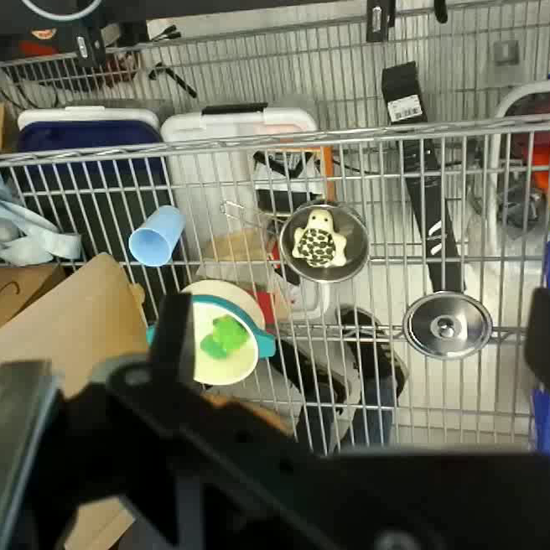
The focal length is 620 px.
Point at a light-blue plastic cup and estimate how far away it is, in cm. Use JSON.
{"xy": [157, 238], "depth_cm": 68.3}
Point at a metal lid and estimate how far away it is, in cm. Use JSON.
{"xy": [429, 328], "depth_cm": 71.2}
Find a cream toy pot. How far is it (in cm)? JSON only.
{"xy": [228, 373], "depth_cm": 75.9}
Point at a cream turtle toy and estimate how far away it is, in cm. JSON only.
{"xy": [318, 243], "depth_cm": 66.3}
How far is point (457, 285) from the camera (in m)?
1.145
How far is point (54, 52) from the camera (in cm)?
133.7
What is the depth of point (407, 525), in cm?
7.0
